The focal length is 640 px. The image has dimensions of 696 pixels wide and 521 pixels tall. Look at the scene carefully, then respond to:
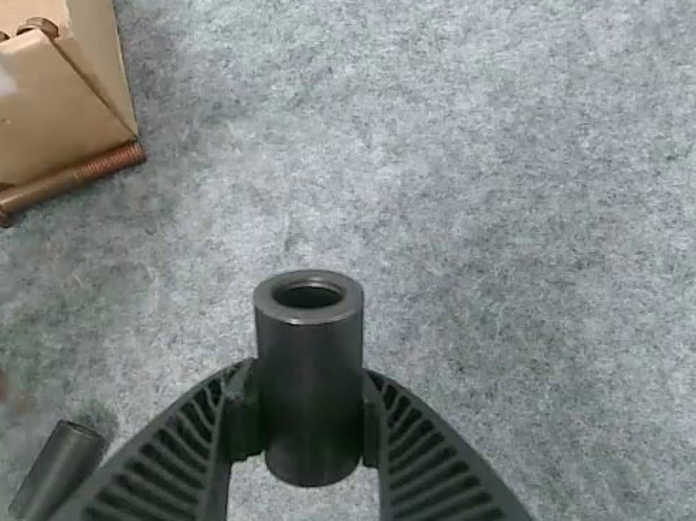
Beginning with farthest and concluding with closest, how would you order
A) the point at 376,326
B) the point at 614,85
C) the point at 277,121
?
the point at 277,121 > the point at 614,85 > the point at 376,326

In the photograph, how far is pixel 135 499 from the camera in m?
0.09

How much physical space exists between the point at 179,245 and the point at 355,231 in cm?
7.4

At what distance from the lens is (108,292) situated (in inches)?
10.30

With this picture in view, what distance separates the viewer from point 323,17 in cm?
30.0

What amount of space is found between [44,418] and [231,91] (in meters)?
0.16

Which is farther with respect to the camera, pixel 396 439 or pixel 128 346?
pixel 128 346

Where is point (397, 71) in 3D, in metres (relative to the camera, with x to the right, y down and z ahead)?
(0.022, -0.082, 0.281)

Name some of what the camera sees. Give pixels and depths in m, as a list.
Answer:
- held sleeve (308,350): 0.105 m

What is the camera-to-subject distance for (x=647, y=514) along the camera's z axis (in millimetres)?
196

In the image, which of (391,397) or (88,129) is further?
(88,129)

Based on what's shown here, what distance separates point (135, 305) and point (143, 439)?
0.17 m

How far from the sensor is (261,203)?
0.872 ft

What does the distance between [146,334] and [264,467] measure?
0.07m

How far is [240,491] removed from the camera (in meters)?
0.22

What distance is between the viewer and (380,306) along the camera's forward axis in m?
0.24

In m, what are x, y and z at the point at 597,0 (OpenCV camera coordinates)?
(0.107, -0.111, 0.278)

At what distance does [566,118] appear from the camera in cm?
25.7
